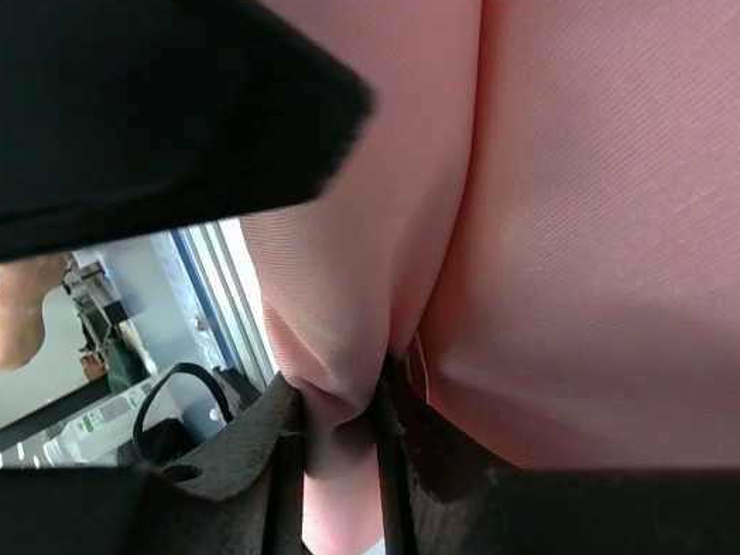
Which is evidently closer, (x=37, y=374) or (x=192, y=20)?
(x=192, y=20)

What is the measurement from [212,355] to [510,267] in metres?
0.27

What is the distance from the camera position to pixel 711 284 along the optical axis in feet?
0.22

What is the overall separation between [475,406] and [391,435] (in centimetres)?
3.7

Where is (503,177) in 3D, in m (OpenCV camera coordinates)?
(0.021, -0.016, 0.089)

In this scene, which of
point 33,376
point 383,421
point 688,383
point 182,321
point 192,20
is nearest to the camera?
point 192,20

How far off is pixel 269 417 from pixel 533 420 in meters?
0.05

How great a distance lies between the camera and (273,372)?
0.26m

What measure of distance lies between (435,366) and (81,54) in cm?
10.1

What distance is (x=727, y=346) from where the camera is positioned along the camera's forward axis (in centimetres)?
6.8

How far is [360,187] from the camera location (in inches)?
3.45

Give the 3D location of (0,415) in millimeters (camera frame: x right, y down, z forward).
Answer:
(-2086, 782, 3003)

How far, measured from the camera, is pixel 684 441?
0.08 meters

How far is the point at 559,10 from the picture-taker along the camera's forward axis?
0.231 ft

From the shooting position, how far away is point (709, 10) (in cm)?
5.7

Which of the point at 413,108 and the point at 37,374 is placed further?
the point at 37,374

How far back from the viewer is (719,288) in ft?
0.22

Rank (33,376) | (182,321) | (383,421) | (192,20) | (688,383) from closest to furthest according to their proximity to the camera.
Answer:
(192,20), (688,383), (383,421), (182,321), (33,376)

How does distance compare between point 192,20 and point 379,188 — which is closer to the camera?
point 192,20

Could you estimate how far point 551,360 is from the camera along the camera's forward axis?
0.311ft

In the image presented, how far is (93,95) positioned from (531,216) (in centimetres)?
6.4

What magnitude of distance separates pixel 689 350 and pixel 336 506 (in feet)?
0.26

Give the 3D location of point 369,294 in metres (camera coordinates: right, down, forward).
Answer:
(0.000, 0.003, 0.102)
